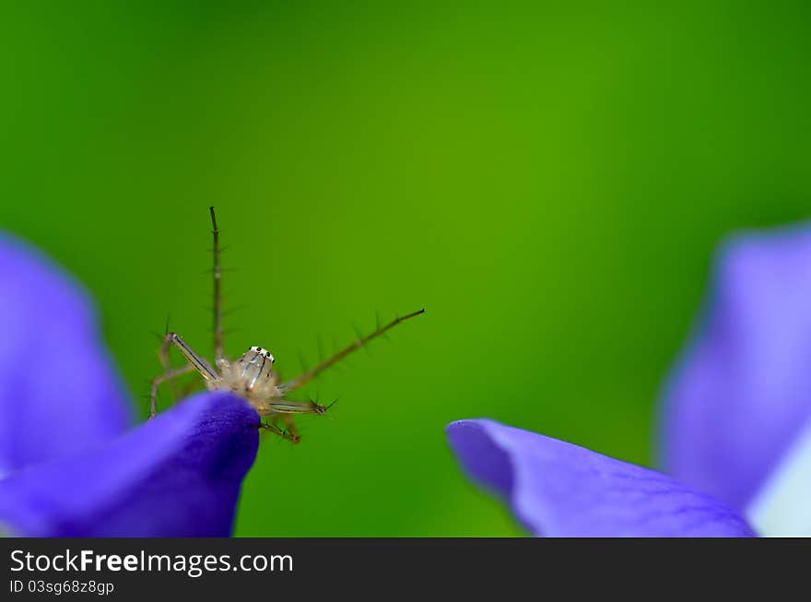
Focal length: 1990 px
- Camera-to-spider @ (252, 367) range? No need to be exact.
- Roughly 104 millimeters
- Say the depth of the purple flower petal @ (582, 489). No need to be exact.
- Roughly 75 millimeters
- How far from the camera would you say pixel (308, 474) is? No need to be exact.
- Roughly 118 millimeters
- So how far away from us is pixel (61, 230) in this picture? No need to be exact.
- Roughly 128 millimeters
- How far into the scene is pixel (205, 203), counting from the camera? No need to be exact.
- Roughly 130 millimeters
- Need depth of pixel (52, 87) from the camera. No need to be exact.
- Roughly 129 millimeters
